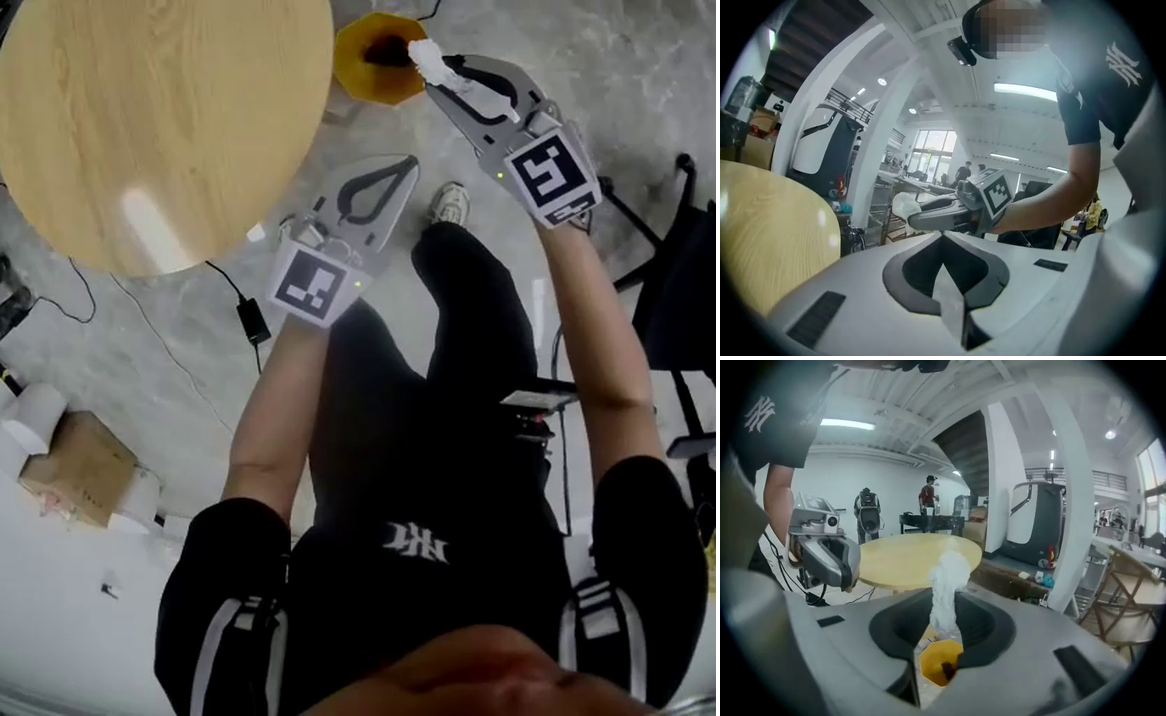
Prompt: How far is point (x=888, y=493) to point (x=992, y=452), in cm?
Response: 286 cm

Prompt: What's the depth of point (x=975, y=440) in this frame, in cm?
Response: 173 cm

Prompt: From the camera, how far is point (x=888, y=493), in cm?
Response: 284 cm

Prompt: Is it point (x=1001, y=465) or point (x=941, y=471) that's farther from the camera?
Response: point (x=941, y=471)

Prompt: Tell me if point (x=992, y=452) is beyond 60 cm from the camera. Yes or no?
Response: yes

